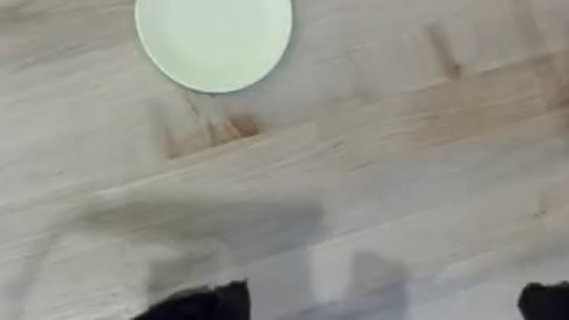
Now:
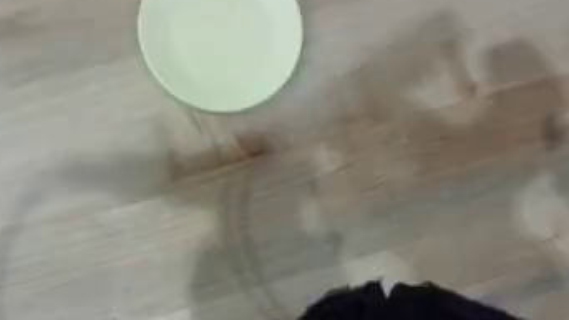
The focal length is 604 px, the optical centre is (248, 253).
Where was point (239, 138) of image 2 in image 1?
[233, 118]
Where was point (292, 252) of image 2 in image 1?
[286, 228]
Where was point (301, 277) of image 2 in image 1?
[294, 252]
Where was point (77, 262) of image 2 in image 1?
[77, 238]
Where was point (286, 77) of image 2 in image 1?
[277, 59]
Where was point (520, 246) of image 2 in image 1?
[509, 220]
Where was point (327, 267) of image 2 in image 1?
[317, 244]
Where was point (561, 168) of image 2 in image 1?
[547, 144]
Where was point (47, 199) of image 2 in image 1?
[49, 178]
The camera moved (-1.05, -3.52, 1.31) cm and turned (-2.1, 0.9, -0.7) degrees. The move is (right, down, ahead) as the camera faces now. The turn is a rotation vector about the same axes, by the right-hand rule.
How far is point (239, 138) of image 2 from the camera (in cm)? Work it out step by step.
In image 1: (233, 118)
Lens distortion: small
Without the rotation = (233, 118) rotated by (2.1, -0.9, 0.7) degrees = (225, 94)
Disparity in y = 94 - 138 = -44 px
Pixels from centre = 94 - 253 = -159 px
Depth = (focal length × move down - pixels from centre × move ahead) / disparity = (604 × (-3.52) - (-159) × 1.31) / (-44) = (-2126.08 - (-208.29)) / (-44) = -1917.79 / (-44) = 43.6 cm
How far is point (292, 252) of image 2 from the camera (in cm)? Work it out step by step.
In image 1: (286, 228)
Lens distortion: small
Without the rotation = (286, 228) rotated by (2.1, -0.9, 0.7) degrees = (277, 206)
Disparity in y = 206 - 252 = -46 px
Pixels from centre = 206 - 253 = -47 px
Depth = (focal length × move down - pixels from centre × move ahead) / disparity = (604 × (-3.52) - (-47) × 1.31) / (-46) = (-2126.08 - (-61.57)) / (-46) = -2064.51 / (-46) = 44.9 cm
